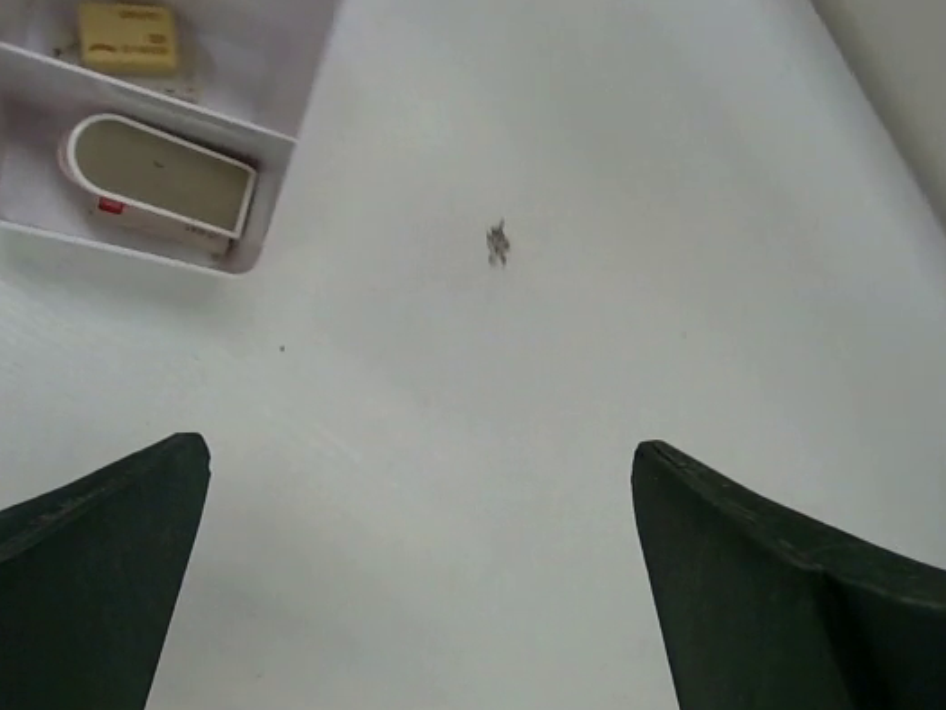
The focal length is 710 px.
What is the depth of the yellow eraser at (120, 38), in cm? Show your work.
True size ~ 3.3 cm
Edge pixels: (78, 36), (177, 41)
Size in pixels = sqrt((177 - 78)**2 + (41 - 36)**2) = 99 px
Depth = focal length * true size / size in pixels = 710 * 3.3 / 99 = 23.7 cm
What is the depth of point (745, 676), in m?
0.094
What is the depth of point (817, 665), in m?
0.076
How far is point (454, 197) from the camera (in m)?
0.345
